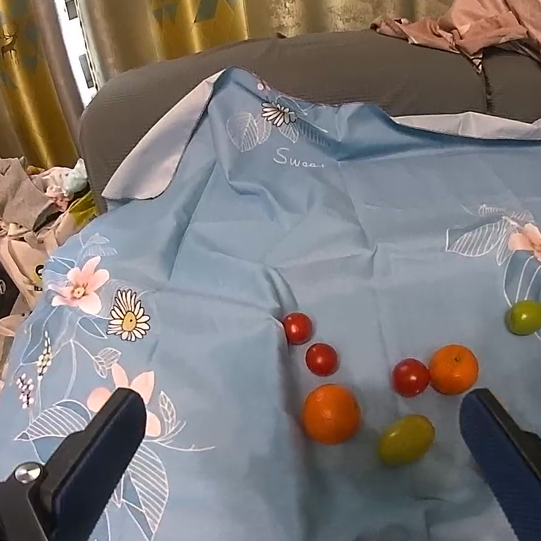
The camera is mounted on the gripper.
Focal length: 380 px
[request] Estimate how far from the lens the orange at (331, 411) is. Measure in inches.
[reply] About 10 in
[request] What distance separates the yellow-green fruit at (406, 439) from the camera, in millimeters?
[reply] About 242 mm
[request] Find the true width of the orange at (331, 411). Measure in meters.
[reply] About 0.04 m
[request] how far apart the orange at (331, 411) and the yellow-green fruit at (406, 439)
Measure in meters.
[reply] About 0.06 m
